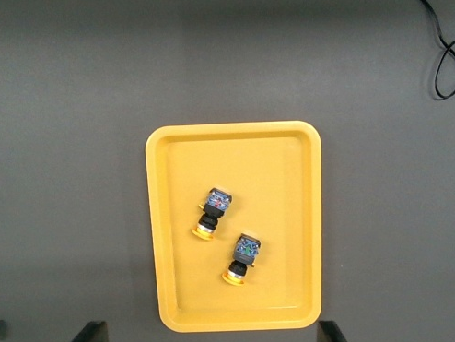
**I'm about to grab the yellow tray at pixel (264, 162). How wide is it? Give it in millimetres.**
263 mm

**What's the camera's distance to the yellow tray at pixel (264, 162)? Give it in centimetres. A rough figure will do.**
57 cm

